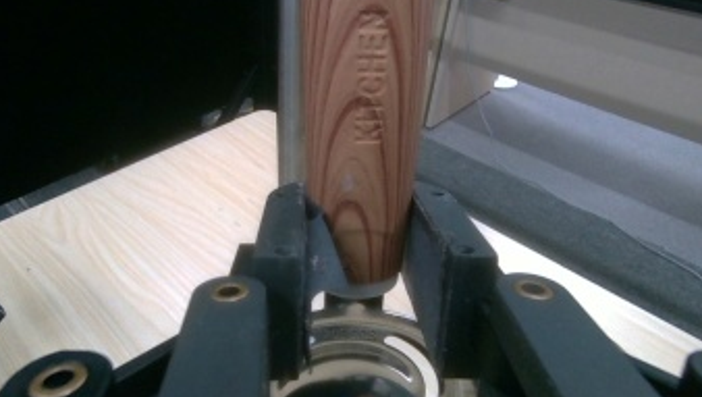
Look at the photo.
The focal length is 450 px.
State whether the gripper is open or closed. closed around an object
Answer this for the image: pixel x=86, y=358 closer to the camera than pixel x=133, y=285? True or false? True
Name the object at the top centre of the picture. a wood-grain handle
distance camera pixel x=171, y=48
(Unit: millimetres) 1289
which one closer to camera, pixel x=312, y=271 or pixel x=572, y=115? pixel x=312, y=271
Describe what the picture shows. A dark gripper has its jaws around a brown wood-grain handle marked KITCHEN, above a shiny round metal object, with a pale wood-grain surface behind.
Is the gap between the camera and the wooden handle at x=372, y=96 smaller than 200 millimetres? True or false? True
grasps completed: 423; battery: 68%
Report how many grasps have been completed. 423 grasps
